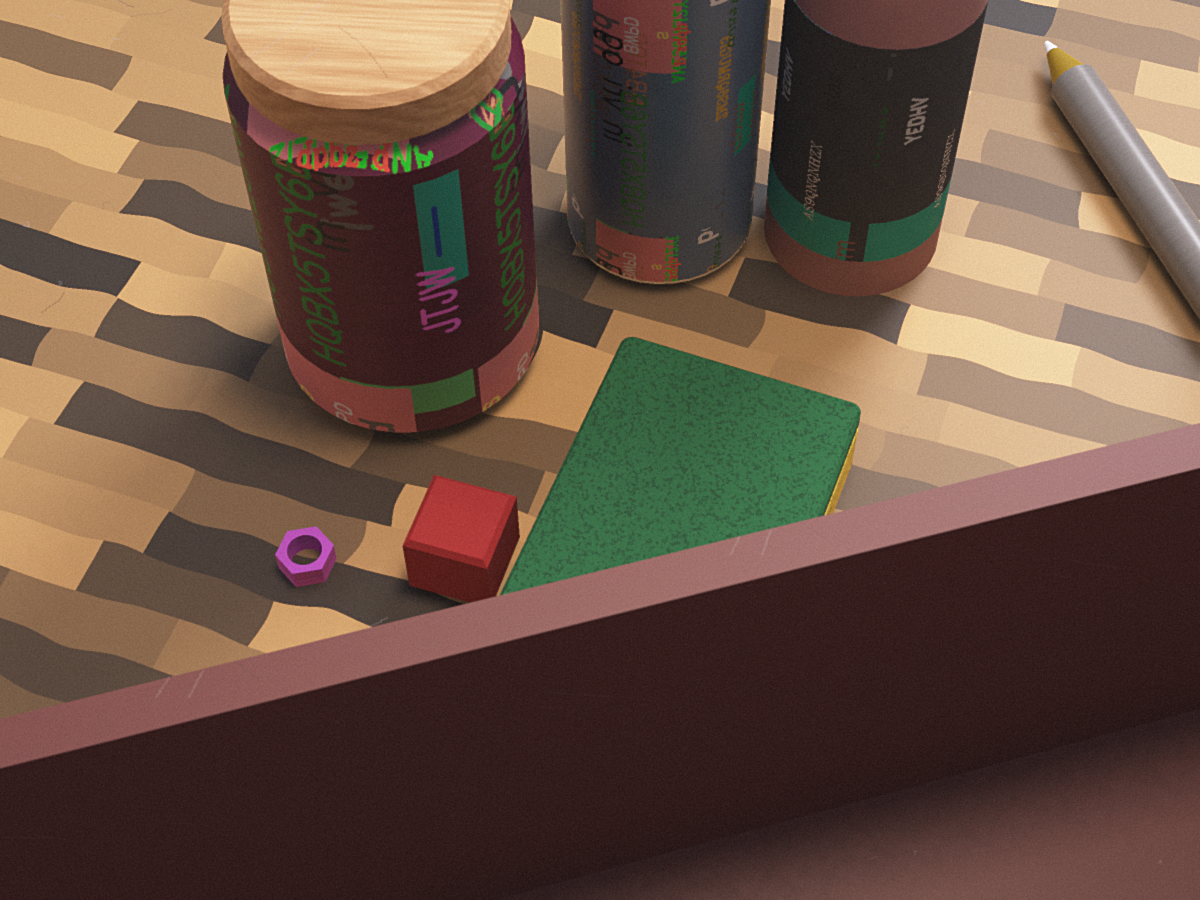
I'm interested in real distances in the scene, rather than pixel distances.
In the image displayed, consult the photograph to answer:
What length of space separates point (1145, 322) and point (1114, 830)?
15.5cm

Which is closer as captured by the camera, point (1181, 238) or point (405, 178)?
point (405, 178)

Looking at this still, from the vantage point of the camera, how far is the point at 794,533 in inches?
14.02

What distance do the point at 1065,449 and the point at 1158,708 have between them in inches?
3.25

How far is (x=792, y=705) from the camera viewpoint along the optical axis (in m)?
0.40

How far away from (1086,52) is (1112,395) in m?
0.13

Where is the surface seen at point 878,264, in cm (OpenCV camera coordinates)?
(7.6, -5.1, 53.0)

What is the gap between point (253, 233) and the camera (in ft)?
1.82

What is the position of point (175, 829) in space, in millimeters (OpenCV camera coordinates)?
(-81, 72, 367)

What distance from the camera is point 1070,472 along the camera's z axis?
14.30 inches

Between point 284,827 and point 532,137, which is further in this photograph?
point 532,137

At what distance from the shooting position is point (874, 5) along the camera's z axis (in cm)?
45.4

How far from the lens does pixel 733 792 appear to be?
0.43 metres

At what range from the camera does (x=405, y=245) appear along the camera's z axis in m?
0.45

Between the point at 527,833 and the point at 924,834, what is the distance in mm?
97

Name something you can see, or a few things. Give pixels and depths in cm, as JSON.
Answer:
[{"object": "nut", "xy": [299, 544], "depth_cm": 49.3}, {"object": "jar", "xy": [390, 199], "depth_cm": 43.4}]

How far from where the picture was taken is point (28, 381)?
20.74 inches

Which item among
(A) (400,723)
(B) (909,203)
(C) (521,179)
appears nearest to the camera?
(A) (400,723)
